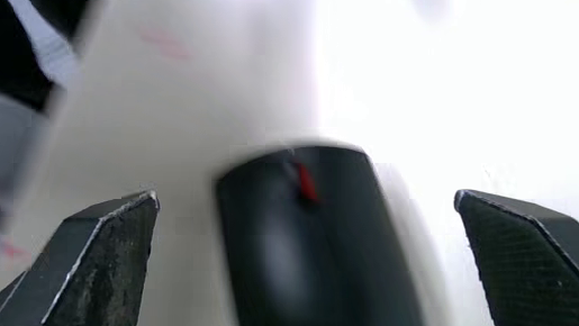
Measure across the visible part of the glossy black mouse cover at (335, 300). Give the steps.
True size ≈ 5.8 cm
Endpoints: (238, 314), (414, 290)
Apparent size = √((414 − 238)² + (314 − 290)²) = 178 px
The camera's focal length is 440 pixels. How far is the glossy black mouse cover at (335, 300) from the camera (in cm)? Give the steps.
Distance from the camera = focal length × true size / apparent size = 440 × 5.8 / 178 = 14.3 cm
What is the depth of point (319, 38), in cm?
22.0
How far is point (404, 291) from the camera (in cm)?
14.2
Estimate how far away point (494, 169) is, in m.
0.188
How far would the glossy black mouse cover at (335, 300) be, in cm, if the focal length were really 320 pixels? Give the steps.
Distance from the camera = focal length × true size / apparent size = 320 × 5.8 / 178 = 10.4 cm
